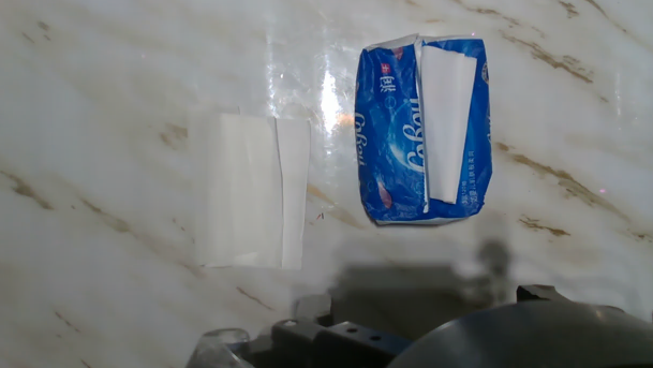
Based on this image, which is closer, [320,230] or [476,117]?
[476,117]

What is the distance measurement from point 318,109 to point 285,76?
0.134ft

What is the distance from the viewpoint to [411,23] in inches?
16.63

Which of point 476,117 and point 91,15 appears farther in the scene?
point 91,15

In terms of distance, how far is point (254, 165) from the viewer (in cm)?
42.6

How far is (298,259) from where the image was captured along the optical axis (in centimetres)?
42.9

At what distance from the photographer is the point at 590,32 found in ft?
1.369

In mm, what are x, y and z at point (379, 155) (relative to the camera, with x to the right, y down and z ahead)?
(42, -23, 388)

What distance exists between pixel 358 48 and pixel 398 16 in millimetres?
44

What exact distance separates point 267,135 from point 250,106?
0.029 meters

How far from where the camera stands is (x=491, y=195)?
42.4cm

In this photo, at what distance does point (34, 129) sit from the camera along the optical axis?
1.415ft

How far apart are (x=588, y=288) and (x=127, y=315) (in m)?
0.407

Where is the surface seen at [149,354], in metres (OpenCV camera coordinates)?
(-0.156, 0.151, 0.434)

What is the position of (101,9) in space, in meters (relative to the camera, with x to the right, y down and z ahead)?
(-0.195, -0.152, 0.428)

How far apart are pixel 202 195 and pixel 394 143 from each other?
0.569ft

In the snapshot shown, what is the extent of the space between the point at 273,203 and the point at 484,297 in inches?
8.00

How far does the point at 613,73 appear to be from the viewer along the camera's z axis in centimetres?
41.8

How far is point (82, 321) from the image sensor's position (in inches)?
17.11

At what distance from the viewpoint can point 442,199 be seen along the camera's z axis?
376mm
